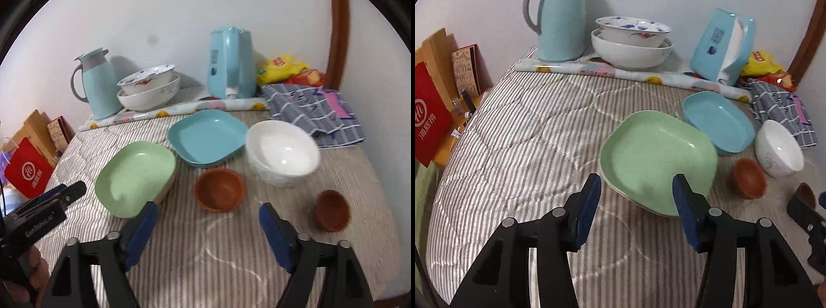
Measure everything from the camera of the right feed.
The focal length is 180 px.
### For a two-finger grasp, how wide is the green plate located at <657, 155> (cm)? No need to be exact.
14cm

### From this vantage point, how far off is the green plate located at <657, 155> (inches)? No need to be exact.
10in

